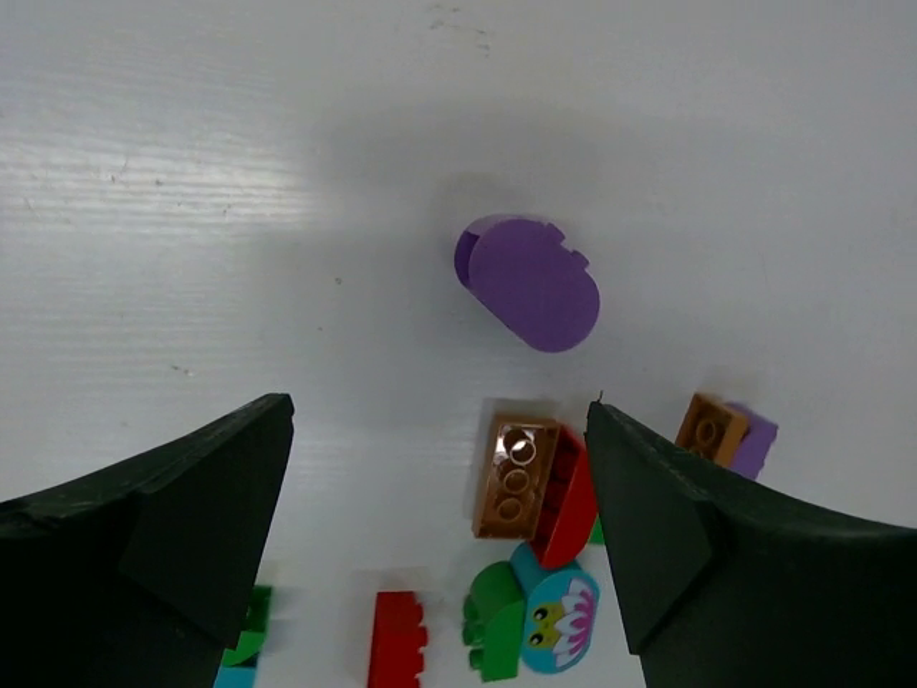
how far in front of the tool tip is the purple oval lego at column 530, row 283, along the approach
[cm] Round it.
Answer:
8 cm
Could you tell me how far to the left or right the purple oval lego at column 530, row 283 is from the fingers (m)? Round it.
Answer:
right 0.03 m
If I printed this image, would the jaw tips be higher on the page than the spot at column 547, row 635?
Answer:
yes
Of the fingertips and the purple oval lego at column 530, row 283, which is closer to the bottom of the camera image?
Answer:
the fingertips
